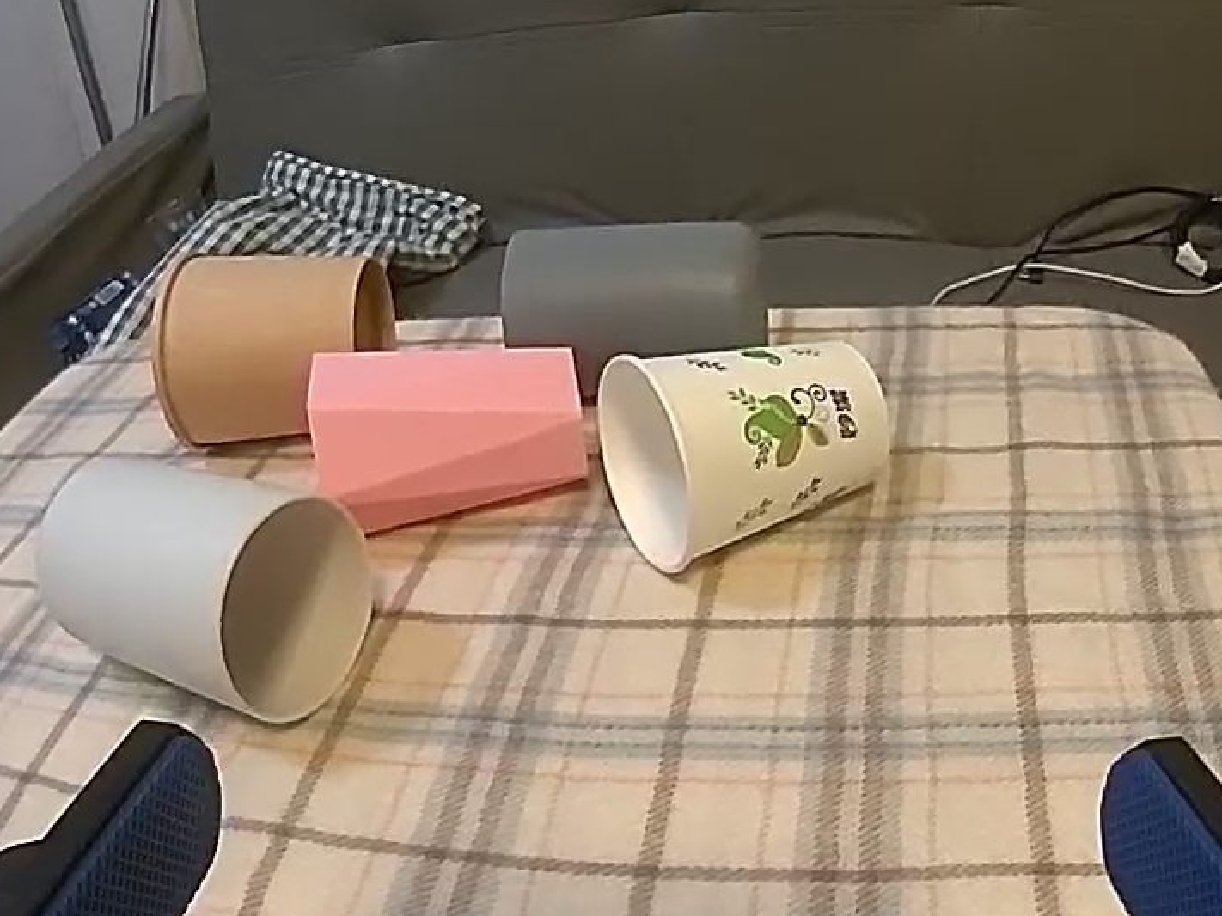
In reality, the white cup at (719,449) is 0.058 metres wide.
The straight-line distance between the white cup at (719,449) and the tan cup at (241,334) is 0.210 metres.
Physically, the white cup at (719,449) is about 0.100 metres in length.
